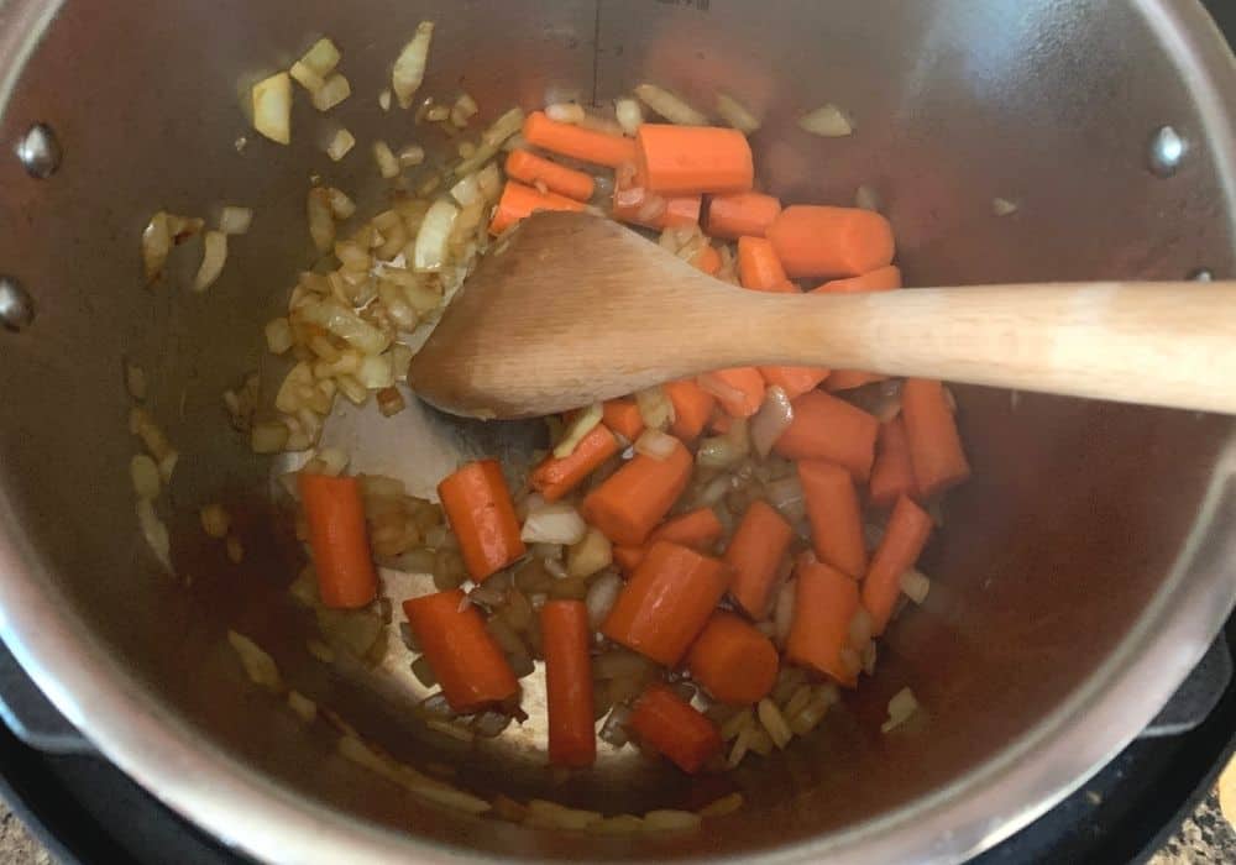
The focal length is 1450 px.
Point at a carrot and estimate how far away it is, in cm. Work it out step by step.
Pixel: (569, 682)
Edge pixels: (564, 601), (574, 766)
Span in pixels = sqrt((574 - 564)^2 + (766 - 601)^2) = 165 px
Physical span: about 3.7 cm
Distance from the camera = focal length * physical span / span in pixels = 1450 * 3.7 / 165 = 32.5 cm
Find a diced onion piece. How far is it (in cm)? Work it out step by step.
Pixel: (412, 64)
Edge pixels: (399, 106), (427, 21)
Span in pixels = sqrt((427 - 399)^2 + (106 - 21)^2) = 89 px
Physical span: about 2.1 cm
Distance from the camera = focal length * physical span / span in pixels = 1450 * 2.1 / 89 = 34.2 cm
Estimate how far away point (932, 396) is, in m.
0.338
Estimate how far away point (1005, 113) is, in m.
0.310
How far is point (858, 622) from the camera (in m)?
0.326
